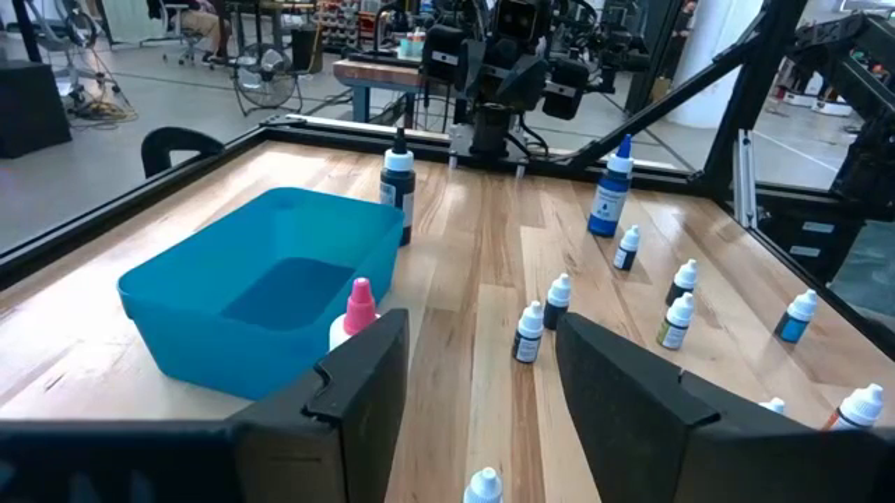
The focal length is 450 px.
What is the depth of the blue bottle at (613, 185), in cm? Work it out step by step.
Real span ≈ 12.3 cm
Opposite edges: (598, 235), (629, 134)
Span in pixels = √((629 − 598)² + (235 − 134)²) = 106 px
Depth = focal length × real span / span in pixels = 450 × 12.3 / 106 = 52.2 cm
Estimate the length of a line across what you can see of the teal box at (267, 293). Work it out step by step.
Real span ≈ 20.1 cm
Opposite edges: (154, 359), (402, 215)
Span in pixels = √((402 − 154)² + (359 − 215)²) = 287 px
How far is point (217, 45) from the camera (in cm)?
457.7
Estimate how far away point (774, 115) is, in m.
4.653
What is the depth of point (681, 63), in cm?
344.9
